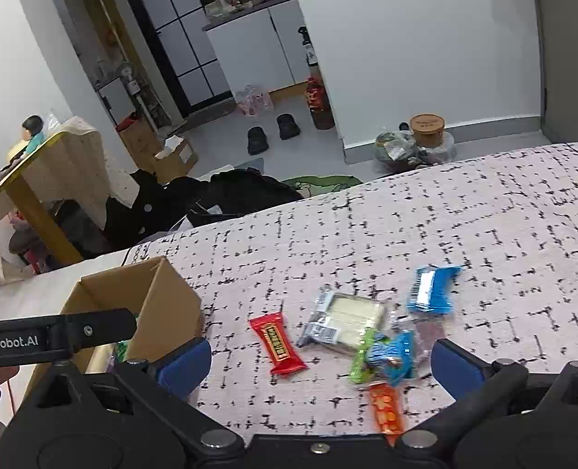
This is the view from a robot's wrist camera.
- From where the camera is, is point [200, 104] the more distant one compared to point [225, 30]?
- Yes.
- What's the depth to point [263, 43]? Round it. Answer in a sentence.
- It's 2.2 metres away.
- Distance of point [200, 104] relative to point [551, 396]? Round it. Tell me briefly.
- Somewhere around 3.4 metres.
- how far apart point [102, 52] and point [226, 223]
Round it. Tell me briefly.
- Around 3.1 metres.
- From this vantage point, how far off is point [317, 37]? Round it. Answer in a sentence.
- That's 1.1 metres.
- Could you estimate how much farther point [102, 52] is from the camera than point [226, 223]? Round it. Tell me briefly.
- by 2.0 metres
